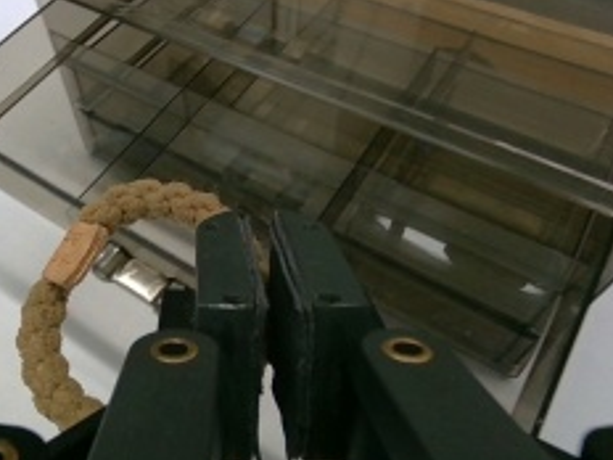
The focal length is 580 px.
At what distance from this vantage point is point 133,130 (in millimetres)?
265

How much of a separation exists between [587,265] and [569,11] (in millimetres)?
115

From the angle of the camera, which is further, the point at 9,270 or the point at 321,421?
the point at 9,270

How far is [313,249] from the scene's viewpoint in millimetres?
91

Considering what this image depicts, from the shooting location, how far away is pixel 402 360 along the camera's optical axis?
0.070 meters

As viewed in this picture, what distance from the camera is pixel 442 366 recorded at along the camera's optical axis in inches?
2.75

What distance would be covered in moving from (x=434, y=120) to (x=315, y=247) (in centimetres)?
10.7

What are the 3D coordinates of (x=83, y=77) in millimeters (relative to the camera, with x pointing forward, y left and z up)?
(247, 101, 69)

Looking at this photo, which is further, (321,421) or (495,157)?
(495,157)

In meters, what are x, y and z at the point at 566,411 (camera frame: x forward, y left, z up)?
(0.245, -0.099, -0.070)

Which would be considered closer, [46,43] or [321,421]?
[321,421]

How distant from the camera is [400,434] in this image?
2.40 inches

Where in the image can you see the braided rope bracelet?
(46, 323)

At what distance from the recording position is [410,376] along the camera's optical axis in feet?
0.220

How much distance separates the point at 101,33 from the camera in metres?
0.227

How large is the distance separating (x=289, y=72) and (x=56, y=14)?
10.7 centimetres

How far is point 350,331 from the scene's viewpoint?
0.252 ft

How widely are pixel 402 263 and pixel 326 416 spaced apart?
0.168 meters
